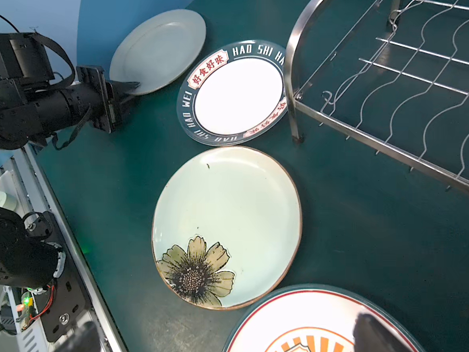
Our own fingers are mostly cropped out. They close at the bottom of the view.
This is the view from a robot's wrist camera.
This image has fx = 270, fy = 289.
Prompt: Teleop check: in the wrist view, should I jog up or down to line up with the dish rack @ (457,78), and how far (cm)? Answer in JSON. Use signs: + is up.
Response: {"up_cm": 5}

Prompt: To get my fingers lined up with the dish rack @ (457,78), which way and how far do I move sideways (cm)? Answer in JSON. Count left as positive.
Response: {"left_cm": -29}

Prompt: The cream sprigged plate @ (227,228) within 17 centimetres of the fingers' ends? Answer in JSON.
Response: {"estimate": false}

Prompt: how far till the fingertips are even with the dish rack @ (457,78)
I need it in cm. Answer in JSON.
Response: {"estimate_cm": 29}

